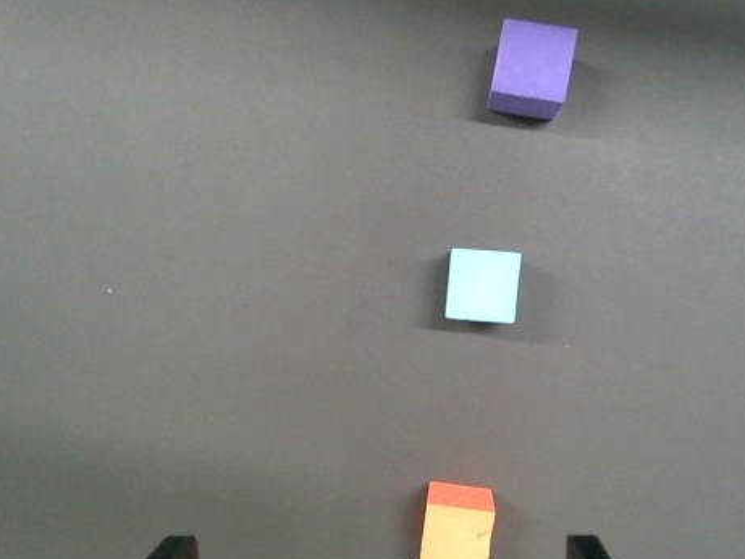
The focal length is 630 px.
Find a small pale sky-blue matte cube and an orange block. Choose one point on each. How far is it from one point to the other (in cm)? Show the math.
Small pale sky-blue matte cube: at (484, 277), depth: about 52.1 cm
Orange block: at (459, 511), depth: about 54.7 cm
Gap in the image plane: about 20.3 cm
Depth gap = 54.7 - 52.1 = 2.6 cm
Total distance = sqrt(gap in the image plane^2 + depth gap^2) = sqrt(20.3^2 + 2.6^2) = 20.5 cm
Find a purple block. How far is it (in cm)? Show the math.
Position in the image: (534, 52)
Opposite edges: (497, 63), (570, 76)
Span in pixels = sqrt((570 - 497)^2 + (76 - 63)^2) = 74 px
True span: about 6.1 cm
Depth = focal length * true span / span in pixels = 630 * 6.1 / 74 = 51.9 cm
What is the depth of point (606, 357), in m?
0.587
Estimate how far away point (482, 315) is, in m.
0.523
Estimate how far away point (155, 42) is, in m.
0.589
